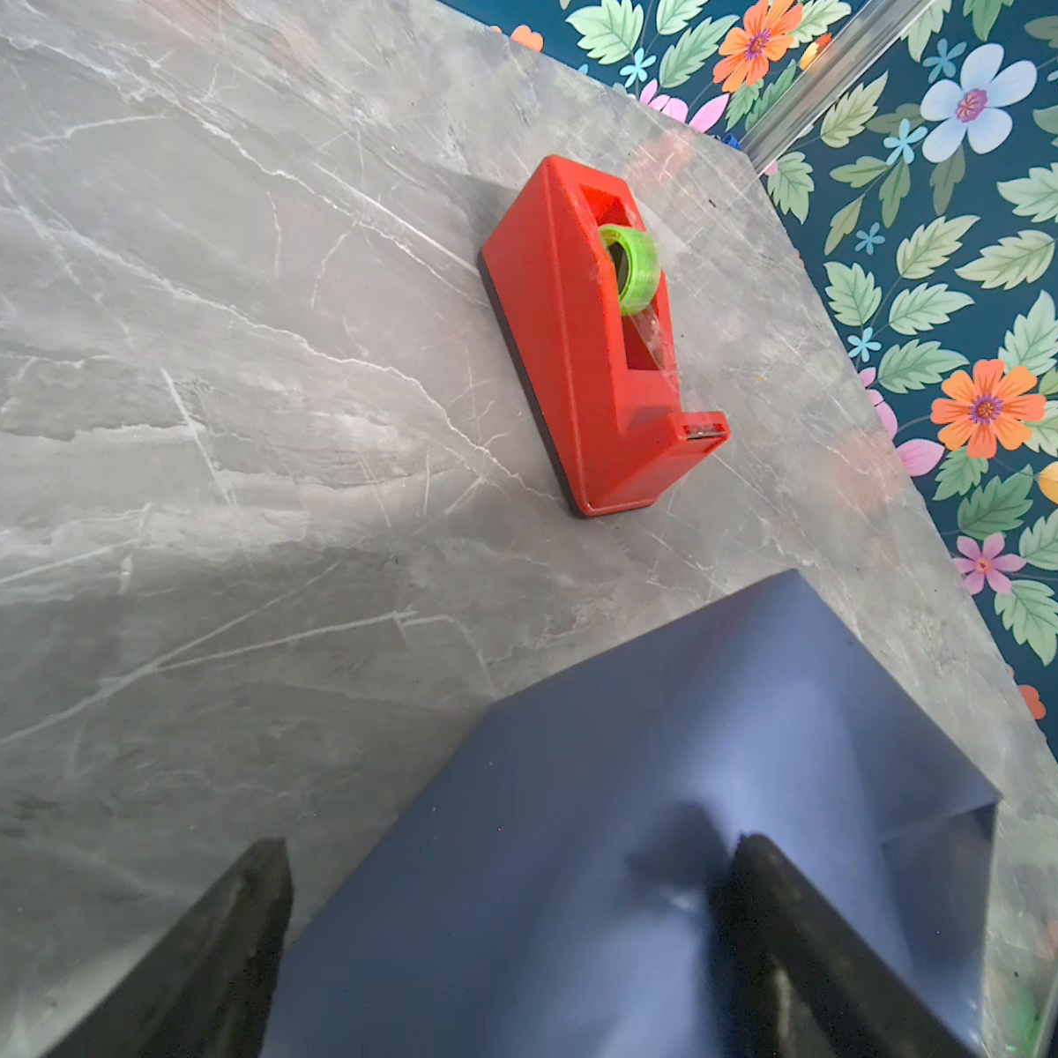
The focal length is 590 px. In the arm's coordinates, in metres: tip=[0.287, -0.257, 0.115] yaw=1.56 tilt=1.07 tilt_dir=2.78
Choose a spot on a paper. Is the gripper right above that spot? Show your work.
Paper: pixel (615, 825)
Spot straight below the gripper: (507, 876)
Error right in the image ≈ 0.014 m
Error up in the image ≈ 0.006 m
Image right, in the arm's axes = (cos(yaw), sin(yaw)) = (cos(1.56), sin(1.56)) = (0.011, 1.000)
Image up, in the arm's axes = (-sin(yaw), cos(yaw)) = (-1.000, 0.011)
Move = error right * image right + error up * image up = 0.014 * (0.011, 1.000) + 0.006 * (-1.000, 0.011) = (-0.006, 0.014) m
Goal = tip + move = (0.287, -0.257) + (-0.006, 0.014) = (0.281, -0.243) m
Distance to move = sqrt((-0.006)^2 + 0.014^2) = 0.015 m
Lined up (within 0.02 m)? 0.015 < 0.02, so yes
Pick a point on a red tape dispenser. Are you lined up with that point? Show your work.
Red tape dispenser: pixel (598, 338)
Spot straight below the gripper: (507, 876)
Error right in the image ≈ 0.085 m
Error up in the image ≈ 0.206 m
Image right, in the arm's axes = (cos(yaw), sin(yaw)) = (cos(1.56), sin(1.56)) = (0.011, 1.000)
Image up, in the arm's axes = (-sin(yaw), cos(yaw)) = (-1.000, 0.011)
Move = error right * image right + error up * image up = 0.085 * (0.011, 1.000) + 0.206 * (-1.000, 0.011) = (-0.205, 0.087) m
Goal = tip + move = (0.287, -0.257) + (-0.205, 0.087) = (0.082, -0.170) m
Distance to move = sqrt((-0.205)^2 + 0.087^2) = 0.223 m
Lined up (within 0.02 m)? 0.223 >= 0.02, so no
